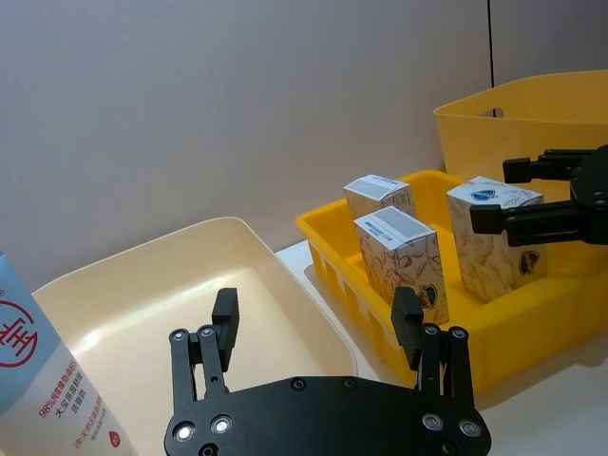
Query: How much farther off is point x=469, y=70 than point x=56, y=127? [mm] Just the number.
Result: 160
Query: In this picture, how far from the camera is point x=574, y=233? [mm] Just the number.
Result: 209
Query: For point x=304, y=147 and point x=346, y=401, whose distance to the camera is larger?
Result: point x=304, y=147
Query: What's the depth to point x=233, y=202? [mm] Just the number.
Result: 474
Query: Compute the depth of point x=38, y=218 in camera coordinates. [mm] Just the number.
Result: 402
